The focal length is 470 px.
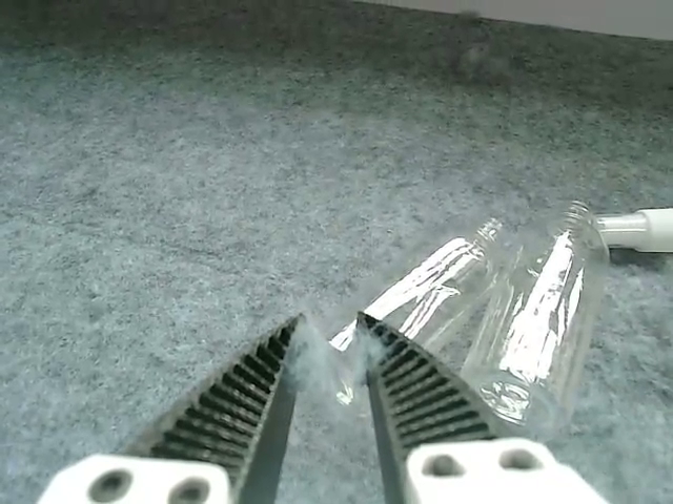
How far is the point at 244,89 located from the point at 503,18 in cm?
22.8

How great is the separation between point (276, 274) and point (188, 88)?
0.18 metres

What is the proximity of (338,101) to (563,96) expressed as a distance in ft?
0.52

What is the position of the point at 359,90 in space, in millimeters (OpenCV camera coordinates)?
(16, -116, 340)

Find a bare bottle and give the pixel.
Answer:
(421, 298)

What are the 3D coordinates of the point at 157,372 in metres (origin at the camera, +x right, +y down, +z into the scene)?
(-0.080, 0.054, 0.213)

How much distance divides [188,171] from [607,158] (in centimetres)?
25.8

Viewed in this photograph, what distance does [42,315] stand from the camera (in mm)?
231

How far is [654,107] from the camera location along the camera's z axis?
32.4 cm

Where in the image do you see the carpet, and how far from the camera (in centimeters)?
(158,158), 29.9 centimeters

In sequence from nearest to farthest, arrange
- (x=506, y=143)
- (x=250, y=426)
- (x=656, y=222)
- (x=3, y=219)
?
(x=250, y=426) < (x=656, y=222) < (x=3, y=219) < (x=506, y=143)

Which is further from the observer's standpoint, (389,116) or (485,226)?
(389,116)

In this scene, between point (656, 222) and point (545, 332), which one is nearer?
point (545, 332)

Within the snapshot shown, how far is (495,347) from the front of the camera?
0.20 meters

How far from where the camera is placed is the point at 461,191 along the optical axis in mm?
277

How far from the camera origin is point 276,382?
0.344 ft

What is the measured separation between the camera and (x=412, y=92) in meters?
0.34

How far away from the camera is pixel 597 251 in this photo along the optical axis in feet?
0.78

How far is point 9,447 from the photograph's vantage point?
7.61 inches
